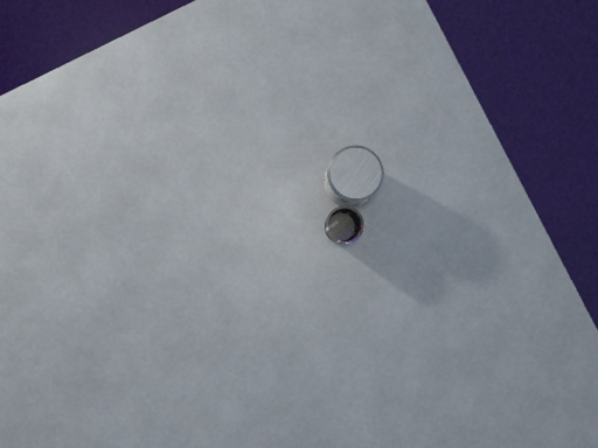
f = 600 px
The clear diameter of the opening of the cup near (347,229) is 4 centimetres.
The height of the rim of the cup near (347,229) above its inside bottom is 8 centimetres.
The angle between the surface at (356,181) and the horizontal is 0°.
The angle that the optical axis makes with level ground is 88°.
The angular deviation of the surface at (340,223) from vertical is 90°.
